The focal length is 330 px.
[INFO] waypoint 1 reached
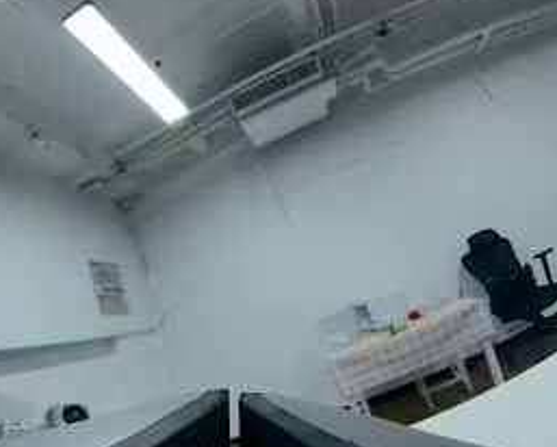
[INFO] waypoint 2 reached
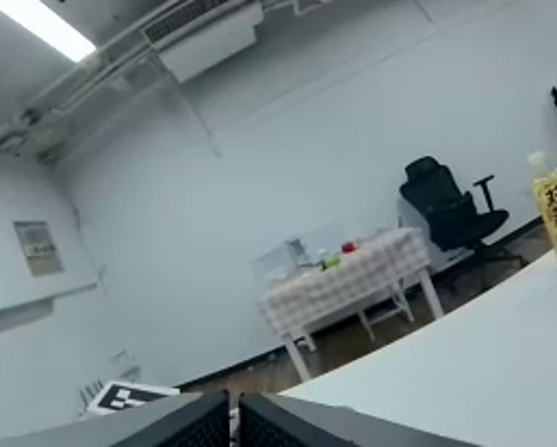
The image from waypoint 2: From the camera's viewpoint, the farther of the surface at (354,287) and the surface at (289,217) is the surface at (289,217).
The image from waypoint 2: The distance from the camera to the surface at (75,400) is 7.1 ft.
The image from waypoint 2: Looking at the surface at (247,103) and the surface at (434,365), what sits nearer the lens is the surface at (434,365).
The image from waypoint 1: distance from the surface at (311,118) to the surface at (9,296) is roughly 10.1 ft
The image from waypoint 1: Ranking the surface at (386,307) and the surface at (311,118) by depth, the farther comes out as the surface at (311,118).
